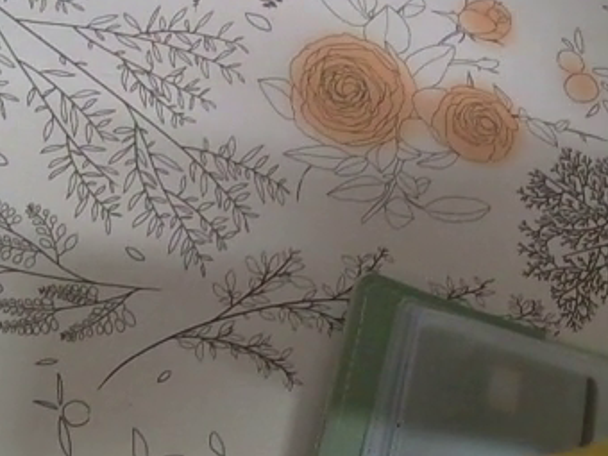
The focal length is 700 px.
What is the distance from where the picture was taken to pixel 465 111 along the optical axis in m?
0.225

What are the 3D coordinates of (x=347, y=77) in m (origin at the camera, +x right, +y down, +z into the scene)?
(0.013, -0.047, 0.220)

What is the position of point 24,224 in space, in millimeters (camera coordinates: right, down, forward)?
(-75, -1, 182)

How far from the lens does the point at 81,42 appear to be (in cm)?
20.3

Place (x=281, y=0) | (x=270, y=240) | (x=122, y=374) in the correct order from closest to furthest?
(x=122, y=374), (x=270, y=240), (x=281, y=0)

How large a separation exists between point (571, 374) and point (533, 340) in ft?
0.044

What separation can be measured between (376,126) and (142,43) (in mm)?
75

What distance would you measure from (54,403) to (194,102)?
0.093 metres

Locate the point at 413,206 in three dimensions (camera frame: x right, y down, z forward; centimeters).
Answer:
(3.2, -0.6, 21.1)

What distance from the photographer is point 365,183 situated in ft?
0.686

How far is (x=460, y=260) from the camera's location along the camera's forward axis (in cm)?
20.8

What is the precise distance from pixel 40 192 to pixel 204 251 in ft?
0.157

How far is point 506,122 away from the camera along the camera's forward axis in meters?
0.228

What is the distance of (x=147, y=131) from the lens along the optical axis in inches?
7.82

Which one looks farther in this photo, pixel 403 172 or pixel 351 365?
pixel 403 172

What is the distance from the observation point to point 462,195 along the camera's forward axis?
0.215m

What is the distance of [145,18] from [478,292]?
0.422ft

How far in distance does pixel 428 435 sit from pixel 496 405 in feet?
0.068

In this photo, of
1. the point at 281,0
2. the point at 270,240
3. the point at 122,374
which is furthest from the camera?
the point at 281,0

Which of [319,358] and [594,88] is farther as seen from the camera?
[594,88]

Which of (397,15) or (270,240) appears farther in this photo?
(397,15)

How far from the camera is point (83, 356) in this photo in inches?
6.89

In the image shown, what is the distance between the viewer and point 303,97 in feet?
0.701
